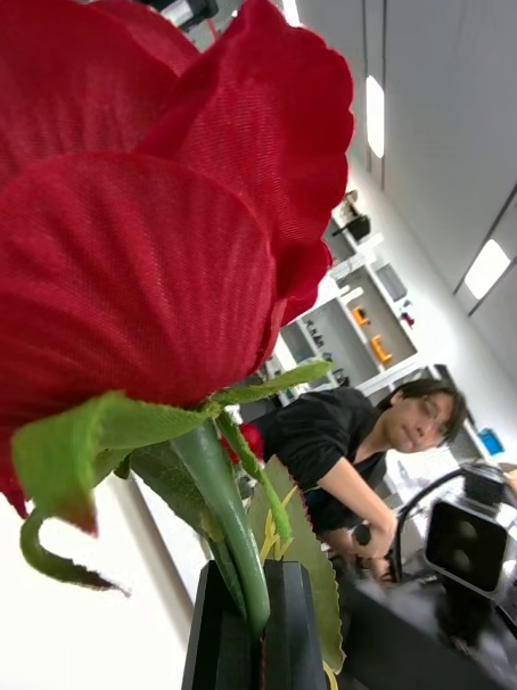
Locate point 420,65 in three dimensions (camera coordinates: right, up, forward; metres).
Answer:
(1.324, 2.287, 3.642)

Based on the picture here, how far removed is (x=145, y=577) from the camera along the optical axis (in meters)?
0.53

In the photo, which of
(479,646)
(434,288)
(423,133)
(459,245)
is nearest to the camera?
(479,646)

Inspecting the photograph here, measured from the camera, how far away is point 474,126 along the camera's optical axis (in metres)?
3.41

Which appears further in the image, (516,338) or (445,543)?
(516,338)

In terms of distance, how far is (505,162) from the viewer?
3.31 metres

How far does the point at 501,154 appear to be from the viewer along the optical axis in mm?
3287

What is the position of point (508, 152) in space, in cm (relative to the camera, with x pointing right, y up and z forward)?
(180.6, 139.7, 321.8)

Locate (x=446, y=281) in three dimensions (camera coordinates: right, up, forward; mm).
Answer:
(2236, 750, 5300)

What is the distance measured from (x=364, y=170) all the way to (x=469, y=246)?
2.00 m

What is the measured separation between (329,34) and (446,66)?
2008 mm

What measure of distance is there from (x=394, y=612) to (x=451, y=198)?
15.277 feet

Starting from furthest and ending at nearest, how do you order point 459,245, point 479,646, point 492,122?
point 459,245 > point 492,122 > point 479,646

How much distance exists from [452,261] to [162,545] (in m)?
5.01

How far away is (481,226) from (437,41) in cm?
154.6

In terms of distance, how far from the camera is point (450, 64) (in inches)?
130.22

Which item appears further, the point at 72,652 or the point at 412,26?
the point at 412,26

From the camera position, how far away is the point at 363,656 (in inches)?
8.95

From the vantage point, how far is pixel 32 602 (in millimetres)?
378

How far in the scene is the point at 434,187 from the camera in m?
4.43

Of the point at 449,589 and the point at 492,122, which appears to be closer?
the point at 449,589

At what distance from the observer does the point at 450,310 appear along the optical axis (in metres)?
5.27

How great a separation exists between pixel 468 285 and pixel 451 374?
1.07m
